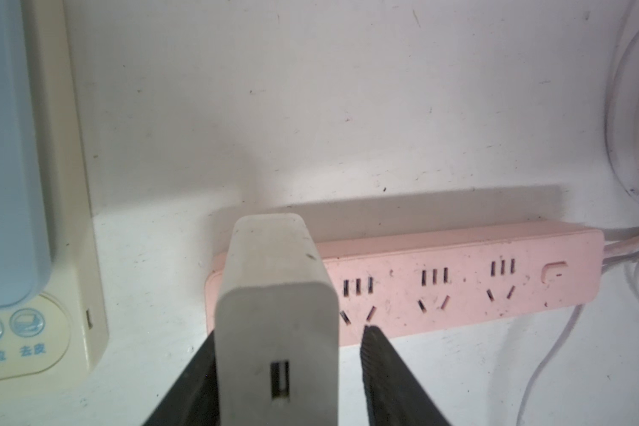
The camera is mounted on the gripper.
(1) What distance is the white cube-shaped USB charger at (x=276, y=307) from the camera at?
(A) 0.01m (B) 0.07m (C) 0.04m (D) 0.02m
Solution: (B) 0.07m
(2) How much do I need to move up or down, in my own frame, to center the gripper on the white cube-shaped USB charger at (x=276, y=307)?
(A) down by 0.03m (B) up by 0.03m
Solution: (B) up by 0.03m
